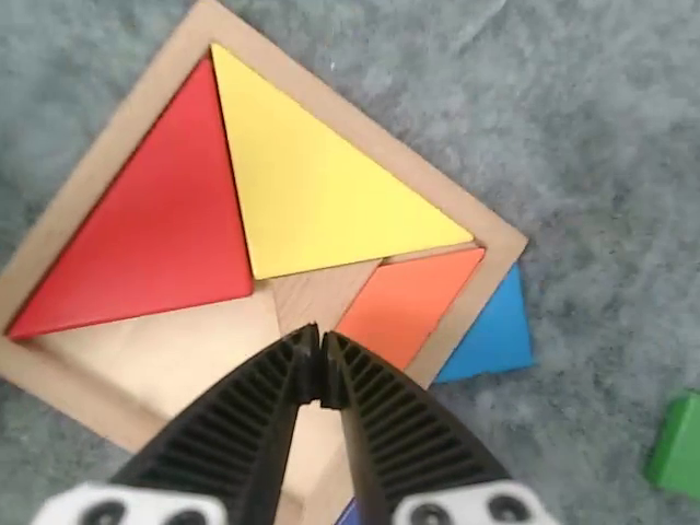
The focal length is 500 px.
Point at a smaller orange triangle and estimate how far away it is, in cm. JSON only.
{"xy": [410, 307], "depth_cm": 15.2}
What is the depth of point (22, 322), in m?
0.14
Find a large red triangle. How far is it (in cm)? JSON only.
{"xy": [154, 242], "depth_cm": 14.2}
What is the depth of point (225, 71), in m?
0.14
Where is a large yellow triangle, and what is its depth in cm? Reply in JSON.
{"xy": [318, 186], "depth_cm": 14.8}
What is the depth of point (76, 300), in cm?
14.0
